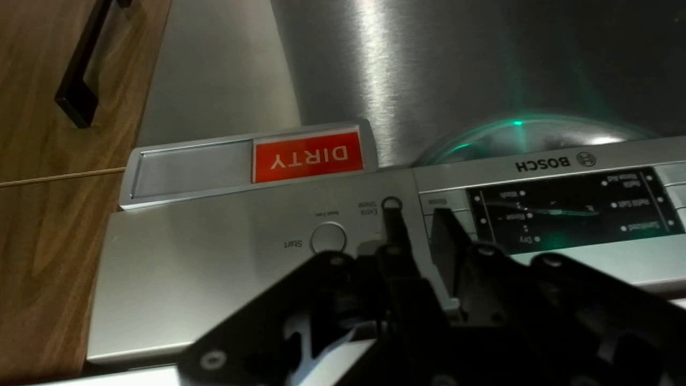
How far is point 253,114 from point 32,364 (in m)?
0.213

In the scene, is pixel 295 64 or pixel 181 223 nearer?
pixel 181 223

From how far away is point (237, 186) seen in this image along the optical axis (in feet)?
0.862

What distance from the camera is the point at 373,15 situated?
375 millimetres

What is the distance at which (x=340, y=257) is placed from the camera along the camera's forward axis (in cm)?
12.1

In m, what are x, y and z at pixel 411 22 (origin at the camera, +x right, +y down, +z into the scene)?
(0.061, -0.160, 0.366)

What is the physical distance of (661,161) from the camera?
0.250 metres

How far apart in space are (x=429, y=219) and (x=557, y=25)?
0.244 metres

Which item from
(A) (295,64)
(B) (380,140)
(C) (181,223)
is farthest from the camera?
(A) (295,64)

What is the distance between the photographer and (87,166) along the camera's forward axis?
0.320 m

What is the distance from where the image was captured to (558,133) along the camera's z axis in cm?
27.9

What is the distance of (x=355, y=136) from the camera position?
0.285 meters

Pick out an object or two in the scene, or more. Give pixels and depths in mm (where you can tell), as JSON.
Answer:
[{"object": "red DIRTY sign", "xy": [308, 157], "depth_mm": 277}, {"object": "round Start button", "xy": [328, 237], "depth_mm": 238}, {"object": "smaller round button", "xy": [392, 203]}, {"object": "washing machine", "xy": [343, 64], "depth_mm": 337}]

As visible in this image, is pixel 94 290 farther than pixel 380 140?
No

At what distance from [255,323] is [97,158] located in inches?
11.84

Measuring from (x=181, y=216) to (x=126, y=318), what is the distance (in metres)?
0.066

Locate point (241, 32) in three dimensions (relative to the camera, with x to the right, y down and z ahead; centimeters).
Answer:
(-9.9, -15.3, 37.3)

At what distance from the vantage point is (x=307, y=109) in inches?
12.20
